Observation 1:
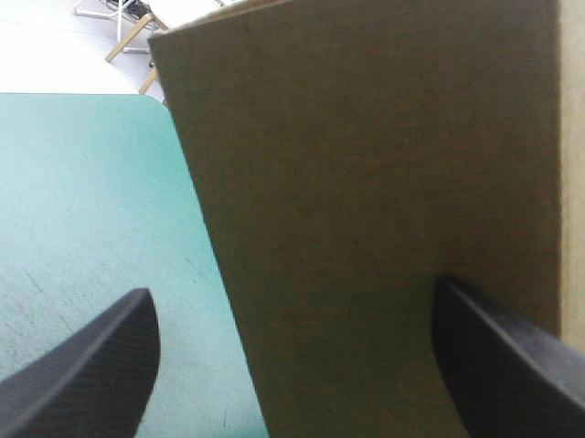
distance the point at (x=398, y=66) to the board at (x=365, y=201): 3.5 centimeters.
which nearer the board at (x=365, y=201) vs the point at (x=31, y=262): The board at (x=365, y=201).
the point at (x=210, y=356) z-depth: 51.9 centimeters.
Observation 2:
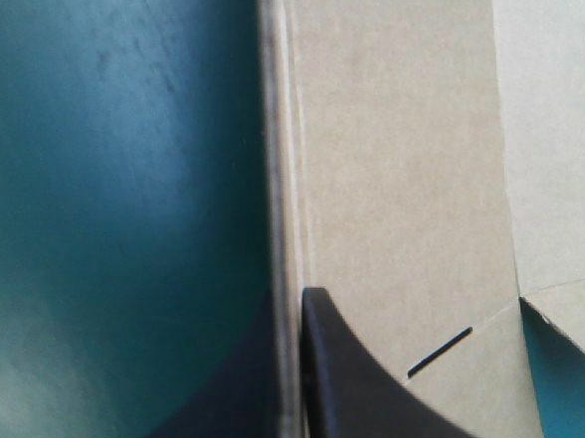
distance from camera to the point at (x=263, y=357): 8.6 centimeters.
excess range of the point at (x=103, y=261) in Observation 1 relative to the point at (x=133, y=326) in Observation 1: 42.8 centimeters.
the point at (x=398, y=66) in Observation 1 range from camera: 10.2 centimeters.
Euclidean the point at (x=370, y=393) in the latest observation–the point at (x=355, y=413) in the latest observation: 0.6 centimeters.
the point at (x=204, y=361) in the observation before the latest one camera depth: 50.8 centimeters.
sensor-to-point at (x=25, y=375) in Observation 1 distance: 7.9 centimeters.
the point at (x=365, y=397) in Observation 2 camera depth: 7.4 centimeters.
